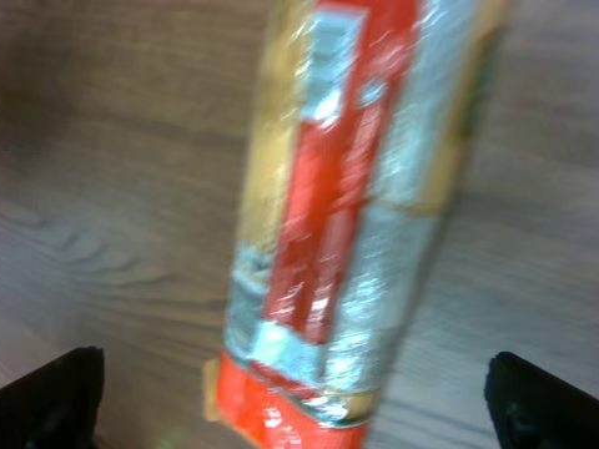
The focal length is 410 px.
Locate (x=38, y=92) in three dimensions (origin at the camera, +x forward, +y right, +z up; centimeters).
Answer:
(26.8, -17.6, 8.8)

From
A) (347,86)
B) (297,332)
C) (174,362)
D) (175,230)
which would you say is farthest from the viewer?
(174,362)

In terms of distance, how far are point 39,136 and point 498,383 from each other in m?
0.310

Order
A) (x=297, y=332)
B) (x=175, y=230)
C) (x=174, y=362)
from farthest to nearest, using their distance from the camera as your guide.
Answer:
1. (x=174, y=362)
2. (x=175, y=230)
3. (x=297, y=332)

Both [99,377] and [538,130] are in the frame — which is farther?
[538,130]

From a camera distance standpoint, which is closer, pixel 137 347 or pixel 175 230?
pixel 175 230

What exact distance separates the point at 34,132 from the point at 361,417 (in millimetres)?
281

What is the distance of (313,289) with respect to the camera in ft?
0.501

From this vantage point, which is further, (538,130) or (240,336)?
(240,336)

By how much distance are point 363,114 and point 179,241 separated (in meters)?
0.150

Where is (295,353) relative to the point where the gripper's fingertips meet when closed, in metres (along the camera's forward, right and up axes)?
(0.071, -0.001, -0.018)

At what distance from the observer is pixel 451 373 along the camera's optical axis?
177 mm

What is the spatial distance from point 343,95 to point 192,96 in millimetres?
108

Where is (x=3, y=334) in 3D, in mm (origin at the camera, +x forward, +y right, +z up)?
(388, -288, -107)

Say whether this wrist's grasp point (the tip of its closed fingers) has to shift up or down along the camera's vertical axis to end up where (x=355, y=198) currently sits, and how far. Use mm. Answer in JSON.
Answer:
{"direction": "up", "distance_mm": 43}

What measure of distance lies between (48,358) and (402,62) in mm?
383

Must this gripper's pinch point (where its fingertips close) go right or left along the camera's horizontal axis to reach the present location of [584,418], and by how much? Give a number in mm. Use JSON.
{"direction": "right", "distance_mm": 46}

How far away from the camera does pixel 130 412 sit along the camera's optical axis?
30.9 cm

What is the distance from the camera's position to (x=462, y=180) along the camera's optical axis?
0.509 ft

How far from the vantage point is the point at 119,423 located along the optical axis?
322mm

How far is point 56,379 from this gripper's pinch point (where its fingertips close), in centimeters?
5.0

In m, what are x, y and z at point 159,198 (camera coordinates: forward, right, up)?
(0.237, -0.083, 0.015)

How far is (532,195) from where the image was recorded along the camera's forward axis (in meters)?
0.145

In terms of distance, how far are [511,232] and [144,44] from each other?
0.200 metres

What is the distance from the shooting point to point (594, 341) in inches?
5.78

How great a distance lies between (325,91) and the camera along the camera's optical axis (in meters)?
0.129

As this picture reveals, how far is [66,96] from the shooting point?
0.255 m
